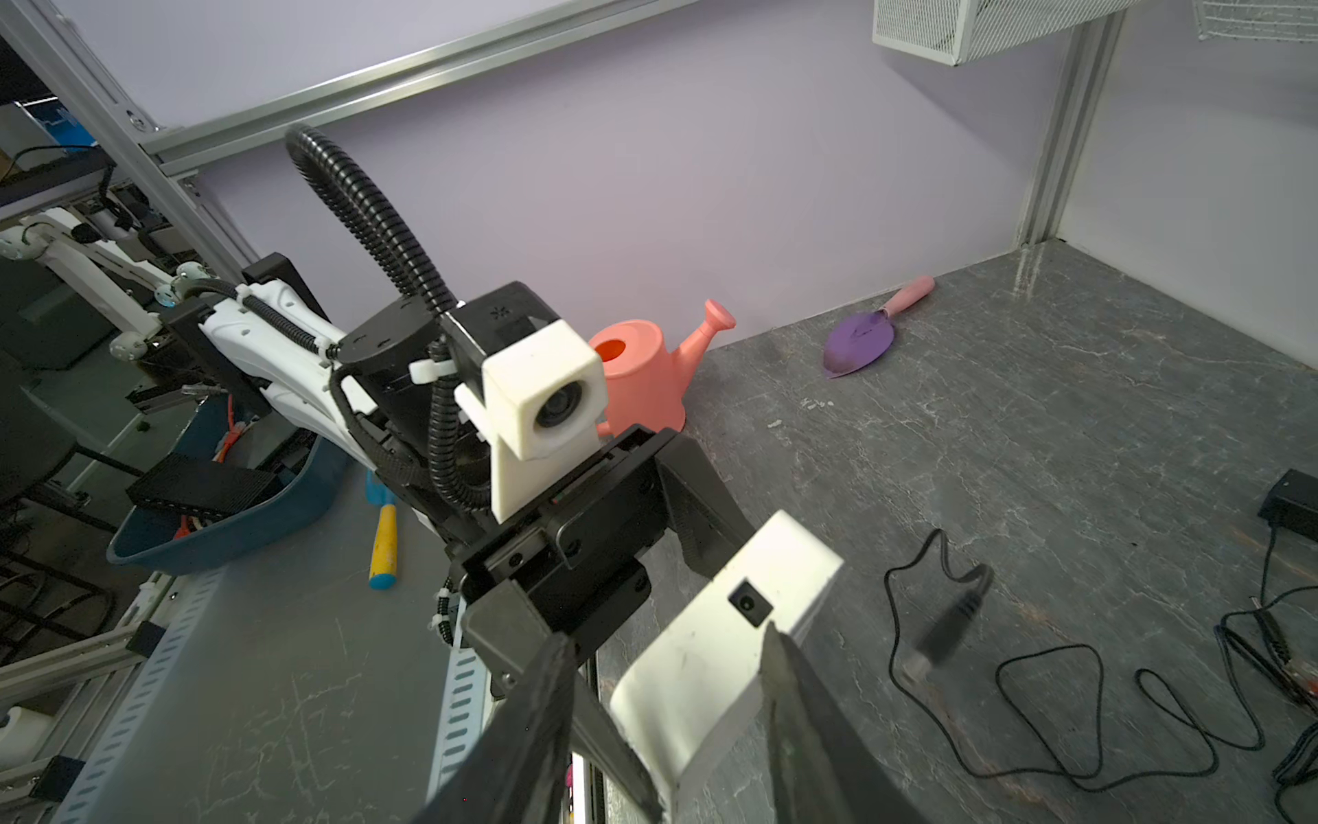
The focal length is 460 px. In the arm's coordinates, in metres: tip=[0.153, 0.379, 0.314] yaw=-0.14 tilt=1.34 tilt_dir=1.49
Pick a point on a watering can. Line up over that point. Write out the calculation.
Watering can: at (647, 373)
Where the gripper would land: (687, 707)
Error right in the picture: about -0.063 m
Error up in the picture: about 0.357 m
Picture right, in the arm's axes = (cos(yaw), sin(yaw)) = (cos(-0.14), sin(-0.14)) = (0.990, -0.140)
Picture up, in the arm's axes = (-sin(yaw), cos(yaw)) = (0.140, 0.990)
Move = error right * picture right + error up * picture up = -0.063 * (0.990, -0.140) + 0.357 * (0.140, 0.990) = (-0.012, 0.362) m
New position = tip + move = (0.153, 0.379) + (-0.012, 0.362) = (0.141, 0.741) m
Length of the move = sqrt((-0.012)^2 + 0.362^2) = 0.362 m
Lined up already (within 0.02 m)? 0.362 >= 0.02, so no
